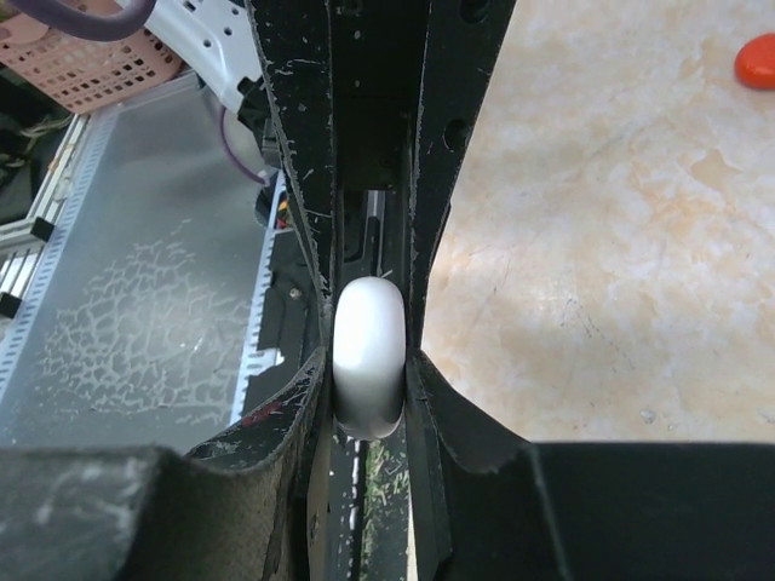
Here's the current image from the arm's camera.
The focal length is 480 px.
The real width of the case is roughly 0.8 inches.
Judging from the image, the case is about 1.9 inches long.
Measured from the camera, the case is 5.1 inches away.
